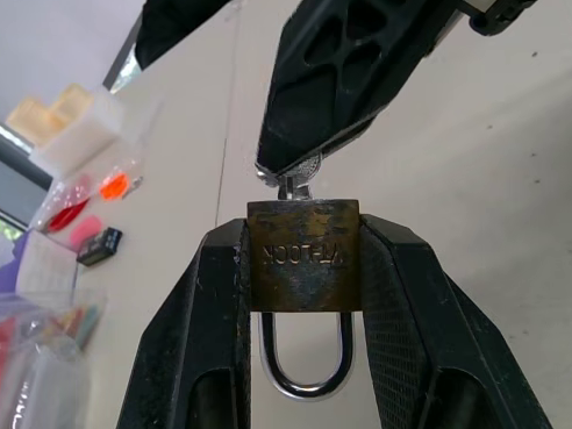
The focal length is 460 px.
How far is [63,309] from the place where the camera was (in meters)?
0.365

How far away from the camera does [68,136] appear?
2.141 feet

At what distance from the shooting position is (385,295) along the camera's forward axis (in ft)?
0.250

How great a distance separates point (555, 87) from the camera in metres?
0.224

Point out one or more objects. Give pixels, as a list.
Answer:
- silvery shackle (302, 362)

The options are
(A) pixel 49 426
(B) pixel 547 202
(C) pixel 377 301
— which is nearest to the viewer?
(C) pixel 377 301

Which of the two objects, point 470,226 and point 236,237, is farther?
point 470,226

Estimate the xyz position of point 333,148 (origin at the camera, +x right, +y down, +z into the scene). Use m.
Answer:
(0.011, -0.016, 0.109)

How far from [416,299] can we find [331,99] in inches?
1.88

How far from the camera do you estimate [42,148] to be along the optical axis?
26.24 inches

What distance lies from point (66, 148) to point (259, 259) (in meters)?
0.663

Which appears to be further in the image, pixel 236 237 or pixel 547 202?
pixel 547 202

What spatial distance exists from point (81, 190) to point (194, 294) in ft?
1.953

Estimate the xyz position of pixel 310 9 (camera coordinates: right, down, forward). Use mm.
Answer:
(5, -42, 93)

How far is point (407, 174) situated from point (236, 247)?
193 mm

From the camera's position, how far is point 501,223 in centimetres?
20.2

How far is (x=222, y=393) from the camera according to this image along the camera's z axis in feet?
0.197

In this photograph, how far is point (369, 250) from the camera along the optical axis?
0.088 meters
